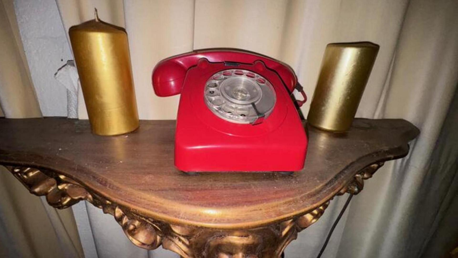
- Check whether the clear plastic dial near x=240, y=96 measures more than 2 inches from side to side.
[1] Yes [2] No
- [1] Yes
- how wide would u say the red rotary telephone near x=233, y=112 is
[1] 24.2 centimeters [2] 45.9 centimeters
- [1] 24.2 centimeters
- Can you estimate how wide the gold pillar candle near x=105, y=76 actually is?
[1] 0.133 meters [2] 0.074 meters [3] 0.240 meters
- [2] 0.074 meters
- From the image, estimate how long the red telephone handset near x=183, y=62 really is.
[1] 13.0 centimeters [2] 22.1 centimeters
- [2] 22.1 centimeters
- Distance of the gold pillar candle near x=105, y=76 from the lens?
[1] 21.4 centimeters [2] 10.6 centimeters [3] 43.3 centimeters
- [3] 43.3 centimeters
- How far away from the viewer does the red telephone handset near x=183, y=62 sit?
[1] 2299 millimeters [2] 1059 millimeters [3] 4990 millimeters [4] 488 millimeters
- [4] 488 millimeters
